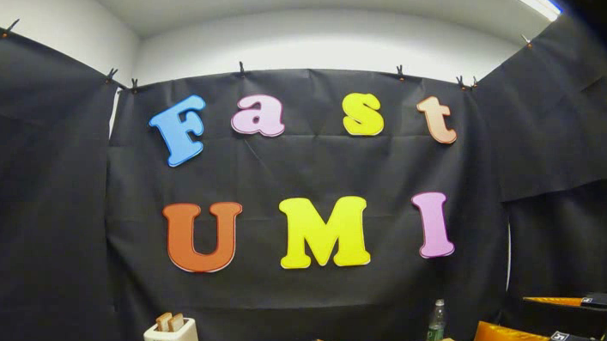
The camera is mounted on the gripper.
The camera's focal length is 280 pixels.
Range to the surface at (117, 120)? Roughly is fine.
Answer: Looks like 100 cm.
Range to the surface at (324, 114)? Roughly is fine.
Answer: Looks like 114 cm.
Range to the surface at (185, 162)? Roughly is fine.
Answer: Looks like 102 cm.
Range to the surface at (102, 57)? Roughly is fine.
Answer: Looks like 120 cm.
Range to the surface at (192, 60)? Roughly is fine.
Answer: Looks like 149 cm.
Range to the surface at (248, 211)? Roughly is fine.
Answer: Looks like 98 cm.
